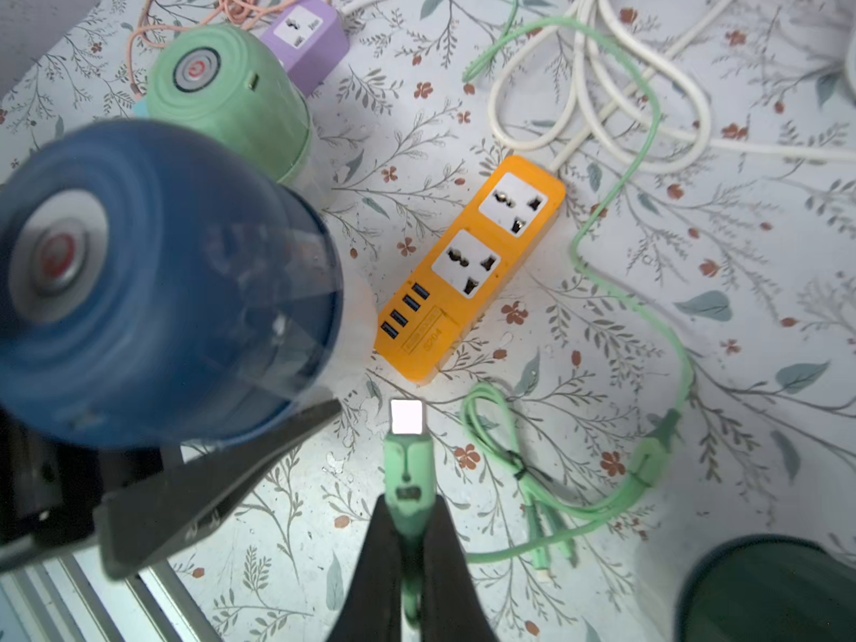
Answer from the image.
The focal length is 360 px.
Query: If the mint green grinder at pixel 221,89 were picked up and set down right beside the green USB plug at pixel 410,442, would it have moved mostly away from the camera or toward the camera?
Result: Toward the camera
Query: If a gradient fades the image to black at its top edge, which of the green USB plug at pixel 410,442 or the mint green grinder at pixel 221,89 would be dimmed more?
Result: The mint green grinder
Query: Sliding the orange power strip at pixel 435,308 away from the mint green grinder at pixel 221,89? Push it left or right, as the camera sees it?
Result: Right
Query: In a pixel editor, which arrow, right or left, would you hold to drag a marker placed on the orange power strip at pixel 435,308 over to the mint green grinder at pixel 221,89?
Result: Left
Query: If the orange power strip at pixel 435,308 and the green USB plug at pixel 410,442 swapped places, would the orange power strip at pixel 435,308 look bigger to the camera afterward?
Result: Yes
Query: Using top-left origin pixel coordinates, which of the orange power strip at pixel 435,308 or the mint green grinder at pixel 221,89 has the minimum vertical coordinate?
Result: The mint green grinder
